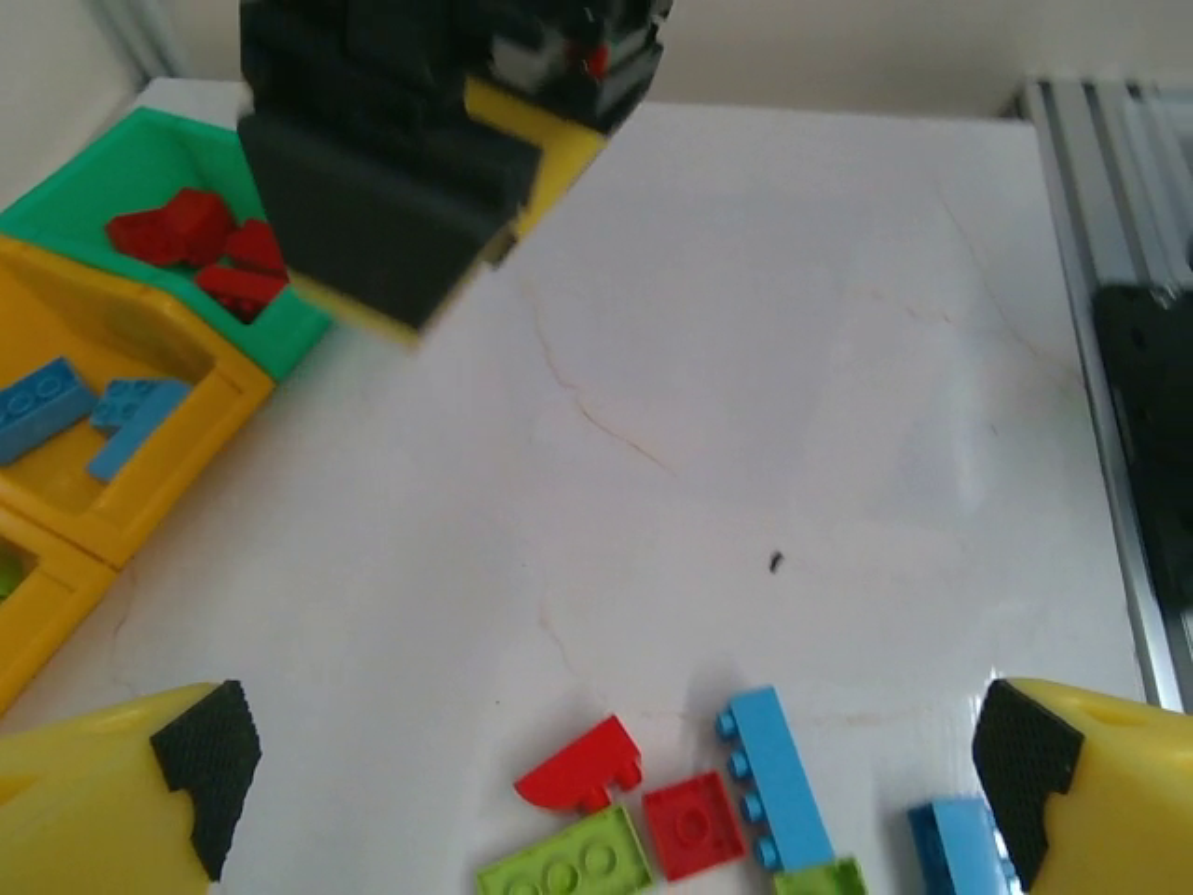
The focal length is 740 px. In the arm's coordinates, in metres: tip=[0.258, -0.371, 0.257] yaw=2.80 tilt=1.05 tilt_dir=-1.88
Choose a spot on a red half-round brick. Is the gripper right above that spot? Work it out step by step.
Red half-round brick: pixel (582, 765)
Where the gripper would land: (648, 870)
Gap right in the picture ≈ -0.024 m
Gap up in the picture ≈ 0.035 m
Picture right, in the arm's axes = (cos(yaw), sin(yaw)) = (cos(2.80), sin(2.80)) = (-0.942, 0.335)
Picture up, in the arm's axes = (-sin(yaw), cos(yaw)) = (-0.335, -0.942)
Move = gap right × picture right + gap up × picture up = -0.024 × (-0.942, 0.335) + 0.035 × (-0.335, -0.942) = (0.011, -0.041) m
Goal = tip + move = (0.258, -0.371) + (0.011, -0.041) = (0.269, -0.412) m
Distance to move = √(0.011² + (-0.041)²) = 0.042 m
Lined up (within 0.02 m)? 0.042 ≥ 0.02, so no
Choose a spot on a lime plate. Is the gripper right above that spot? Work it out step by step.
Lime plate: pixel (569, 864)
Where the gripper would land: (648, 870)
Gap right in the picture ≈ -0.031 m
Gap up in the picture ≈ 0.003 m
Picture right, in the arm's axes = (cos(yaw), sin(yaw)) = (cos(2.80), sin(2.80)) = (-0.942, 0.335)
Picture up, in the arm's axes = (-sin(yaw), cos(yaw)) = (-0.335, -0.942)
Move = gap right × picture right + gap up × picture up = -0.031 × (-0.942, 0.335) + 0.003 × (-0.335, -0.942) = (0.028, -0.013) m
Goal = tip + move = (0.258, -0.371) + (0.028, -0.013) = (0.286, -0.384) m
Distance to move = √(0.028² + (-0.013)²) = 0.031 m
Lined up (within 0.02 m)? 0.031 ≥ 0.02, so no
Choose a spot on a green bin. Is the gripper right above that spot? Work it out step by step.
Green bin: pixel (289, 336)
Where the gripper would land: (648, 870)
Gap right in the picture ≈ -0.187 m
Gap up in the picture ≈ 0.257 m
Picture right, in the arm's axes = (cos(yaw), sin(yaw)) = (cos(2.80), sin(2.80)) = (-0.942, 0.335)
Picture up, in the arm's axes = (-sin(yaw), cos(yaw)) = (-0.335, -0.942)
Move = gap right × picture right + gap up × picture up = -0.187 × (-0.942, 0.335) + 0.257 × (-0.335, -0.942) = (0.090, -0.305) m
Goal = tip + move = (0.258, -0.371) + (0.090, -0.305) = (0.348, -0.676) m
Distance to move = √(0.090² + (-0.305)²) = 0.318 m
Lined up (within 0.02 m)? 0.318 ≥ 0.02, so no
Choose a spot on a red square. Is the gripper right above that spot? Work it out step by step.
Red square: pixel (694, 825)
Where the gripper would land: (648, 870)
Gap right in the picture ≈ 0.018 m
Gap up in the picture ≈ 0.015 m
Picture right, in the arm's axes = (cos(yaw), sin(yaw)) = (cos(2.80), sin(2.80)) = (-0.942, 0.335)
Picture up, in the arm's axes = (-sin(yaw), cos(yaw)) = (-0.335, -0.942)
Move = gap right × picture right + gap up × picture up = 0.018 × (-0.942, 0.335) + 0.015 × (-0.335, -0.942) = (-0.022, -0.008) m
Goal = tip + move = (0.258, -0.371) + (-0.022, -0.008) = (0.236, -0.379) m
Distance to move = √((-0.022)² + (-0.008)²) = 0.023 m
Lined up (within 0.02 m)? 0.023 ≥ 0.02, so no
